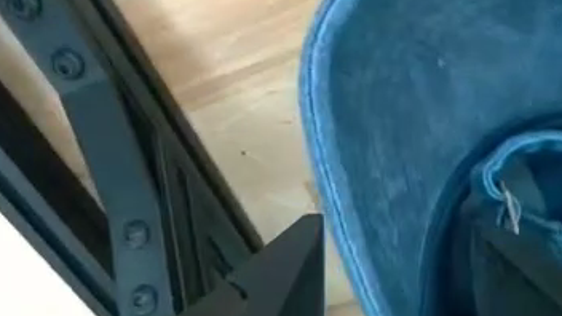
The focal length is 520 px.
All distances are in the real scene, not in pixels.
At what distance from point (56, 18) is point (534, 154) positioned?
6.71 inches

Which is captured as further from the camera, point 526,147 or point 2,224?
point 2,224

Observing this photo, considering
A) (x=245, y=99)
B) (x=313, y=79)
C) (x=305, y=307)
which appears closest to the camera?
(x=305, y=307)

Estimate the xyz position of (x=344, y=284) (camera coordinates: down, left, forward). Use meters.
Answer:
(0.066, -0.033, 0.267)

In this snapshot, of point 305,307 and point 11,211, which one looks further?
point 11,211

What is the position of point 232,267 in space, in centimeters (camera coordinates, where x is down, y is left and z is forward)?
(4.9, 2.1, 24.0)

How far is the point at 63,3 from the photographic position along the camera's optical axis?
177 millimetres

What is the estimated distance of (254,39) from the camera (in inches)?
7.75

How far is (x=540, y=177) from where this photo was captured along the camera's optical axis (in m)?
0.180

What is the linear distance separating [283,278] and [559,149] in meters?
0.140

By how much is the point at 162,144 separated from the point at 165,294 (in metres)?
0.054

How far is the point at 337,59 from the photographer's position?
15.4 cm

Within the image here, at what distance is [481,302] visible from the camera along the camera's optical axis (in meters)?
0.094

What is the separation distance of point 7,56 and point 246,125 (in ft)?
0.301

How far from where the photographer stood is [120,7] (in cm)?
19.4

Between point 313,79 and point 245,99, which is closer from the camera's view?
point 313,79

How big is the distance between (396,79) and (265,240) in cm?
11.9

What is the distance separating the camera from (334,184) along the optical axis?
16.6 cm

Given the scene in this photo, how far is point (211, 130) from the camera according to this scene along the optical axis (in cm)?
22.2

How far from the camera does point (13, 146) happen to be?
220mm

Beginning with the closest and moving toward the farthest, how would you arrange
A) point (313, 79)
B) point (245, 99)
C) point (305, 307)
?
point (305, 307), point (313, 79), point (245, 99)

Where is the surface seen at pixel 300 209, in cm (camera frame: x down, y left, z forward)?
(2.4, -1.0, 24.4)

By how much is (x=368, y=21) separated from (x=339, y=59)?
14mm
